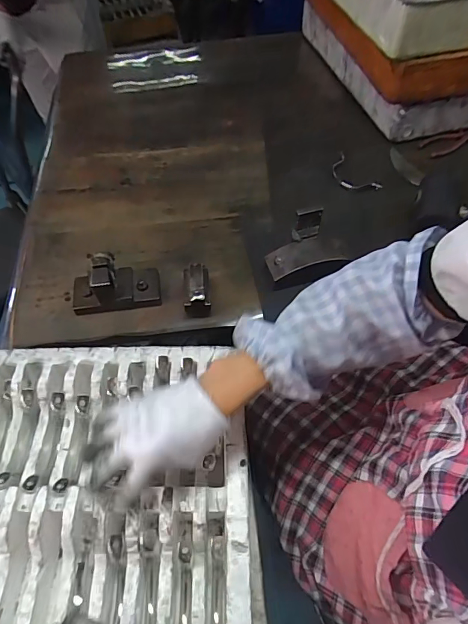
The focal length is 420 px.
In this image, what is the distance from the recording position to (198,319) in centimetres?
64.8

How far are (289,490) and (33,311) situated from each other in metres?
0.459

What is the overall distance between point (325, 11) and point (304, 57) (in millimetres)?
110

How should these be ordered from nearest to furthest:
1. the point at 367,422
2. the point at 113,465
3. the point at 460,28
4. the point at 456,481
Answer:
the point at 456,481 → the point at 113,465 → the point at 367,422 → the point at 460,28

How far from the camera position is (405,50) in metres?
0.712

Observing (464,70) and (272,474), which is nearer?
(272,474)

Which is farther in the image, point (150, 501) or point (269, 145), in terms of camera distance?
point (269, 145)

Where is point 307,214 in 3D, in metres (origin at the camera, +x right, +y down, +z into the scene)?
(0.108, -0.144, 0.627)

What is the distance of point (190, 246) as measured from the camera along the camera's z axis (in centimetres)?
73.4

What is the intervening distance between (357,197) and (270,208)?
16.1 cm

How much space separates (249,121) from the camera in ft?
3.053

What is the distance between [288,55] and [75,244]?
2.446 ft

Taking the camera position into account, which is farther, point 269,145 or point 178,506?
point 269,145

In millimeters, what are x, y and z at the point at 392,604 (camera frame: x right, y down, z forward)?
(152, 281, 408)

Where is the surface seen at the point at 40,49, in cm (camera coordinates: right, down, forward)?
(-55.8, -75.5, 122.1)

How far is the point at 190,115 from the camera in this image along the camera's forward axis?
922 millimetres

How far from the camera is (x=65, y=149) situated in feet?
2.926

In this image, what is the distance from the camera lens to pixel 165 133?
926mm

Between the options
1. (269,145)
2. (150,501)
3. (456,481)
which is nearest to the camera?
(456,481)

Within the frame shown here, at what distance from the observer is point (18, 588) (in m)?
0.459

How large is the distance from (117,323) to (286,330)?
309 millimetres

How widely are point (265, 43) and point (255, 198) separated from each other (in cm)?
57.2

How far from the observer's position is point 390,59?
2.369ft
